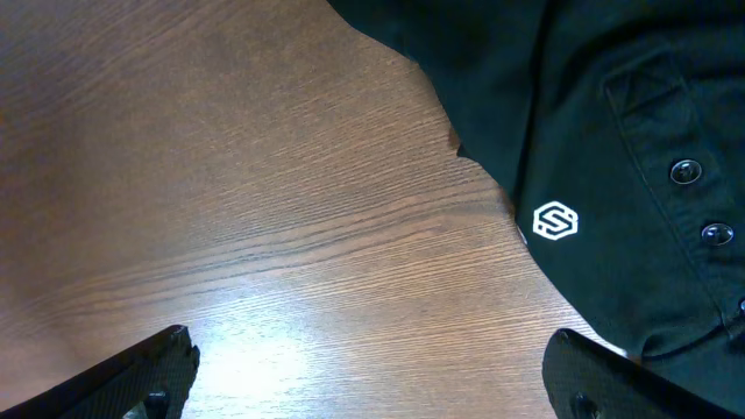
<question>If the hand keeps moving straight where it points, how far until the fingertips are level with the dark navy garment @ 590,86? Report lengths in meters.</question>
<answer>~0.104 m</answer>
